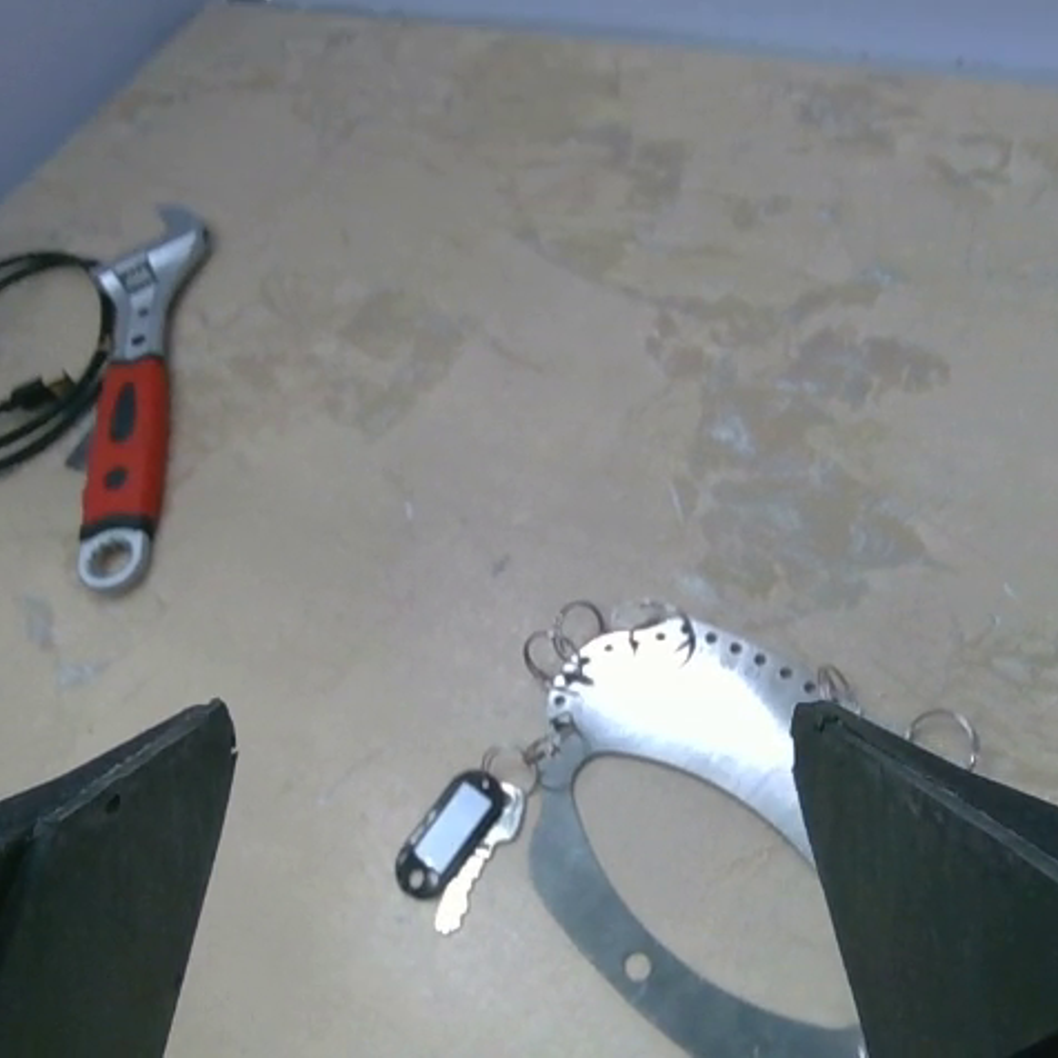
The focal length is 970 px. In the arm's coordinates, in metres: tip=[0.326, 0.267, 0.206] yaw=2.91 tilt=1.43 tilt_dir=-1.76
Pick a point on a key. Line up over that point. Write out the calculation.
Key: pixel (503, 834)
Spot straight below the gripper: (681, 961)
Offset right in the picture ≈ -0.057 m
Offset up in the picture ≈ 0.044 m
Picture right, in the arm's axes = (cos(yaw), sin(yaw)) = (cos(2.91), sin(2.91)) = (-0.973, 0.230)
Picture up, in the arm's axes = (-sin(yaw), cos(yaw)) = (-0.230, -0.973)
Move = offset right · picture right + offset up · picture up = -0.057 · (-0.973, 0.230) + 0.044 · (-0.230, -0.973) = (0.045, -0.056) m
New position = tip + move = (0.326, 0.267) + (0.045, -0.056) = (0.371, 0.211) m
Distance to move = √(0.045² + (-0.056)²) = 0.072 m
Lined up already (within 0.02 m)? 0.072 ≥ 0.02, so no
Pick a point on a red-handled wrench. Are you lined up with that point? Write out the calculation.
Red-handled wrench: pixel (123, 492)
Spot straight below the gripper: (681, 961)
Offset right in the picture ≈ -0.236 m
Offset up in the picture ≈ 0.211 m
Picture right, in the arm's axes = (cos(yaw), sin(yaw)) = (cos(2.91), sin(2.91)) = (-0.973, 0.230)
Picture up, in the arm's axes = (-sin(yaw), cos(yaw)) = (-0.230, -0.973)
Move = offset right · picture right + offset up · picture up = -0.236 · (-0.973, 0.230) + 0.211 · (-0.230, -0.973) = (0.181, -0.260) m
New position = tip + move = (0.326, 0.267) + (0.181, -0.260) = (0.507, 0.007) m
Distance to move = √(0.181² + (-0.260)²) = 0.317 m
Lined up (within 0.02 m)? 0.317 ≥ 0.02, so no
